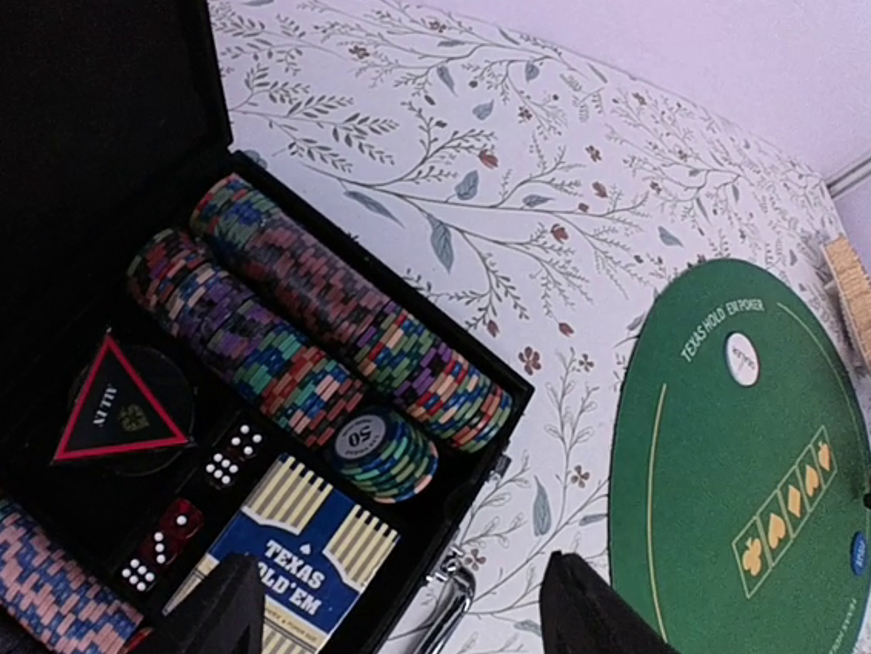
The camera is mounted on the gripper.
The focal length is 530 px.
Along the line the hand is pointing, how far ahead of the fingertips does the black case at 73,134 lie in cm? Answer in JSON. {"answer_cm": 13}
Find the left/right offset of the black case at 73,134 relative to the tips of the gripper. [cm] Answer in JSON. Positive means right. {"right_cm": -13}
Homework: given the wrist camera view, must the robot's hand move up or down to point directly at the black case at 73,134? Answer in JSON. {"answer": "up"}
